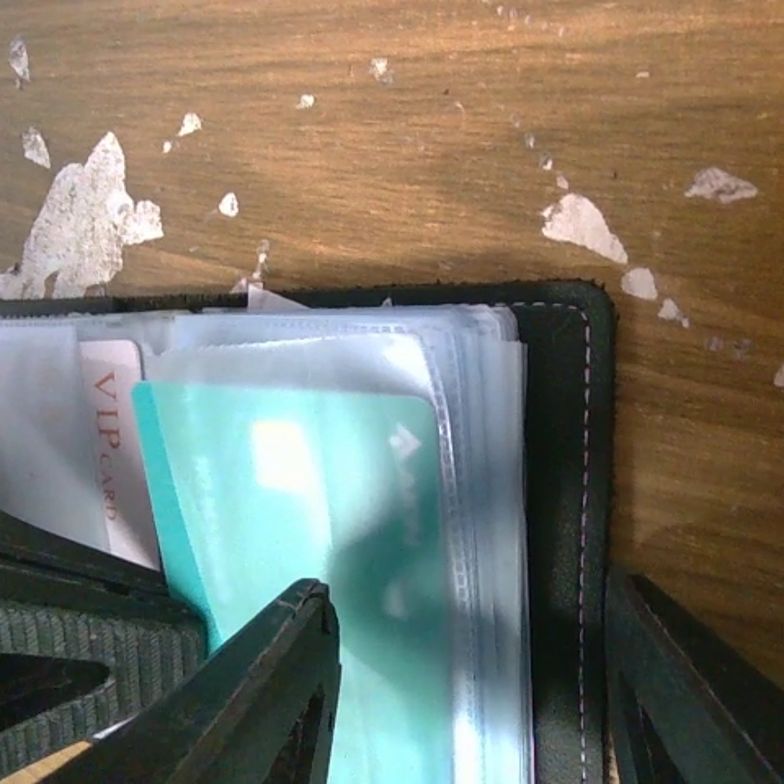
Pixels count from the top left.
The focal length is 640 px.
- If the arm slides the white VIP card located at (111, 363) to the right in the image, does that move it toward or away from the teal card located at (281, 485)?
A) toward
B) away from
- A) toward
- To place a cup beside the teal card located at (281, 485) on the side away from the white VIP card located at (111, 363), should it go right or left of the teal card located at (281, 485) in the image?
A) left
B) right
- B) right
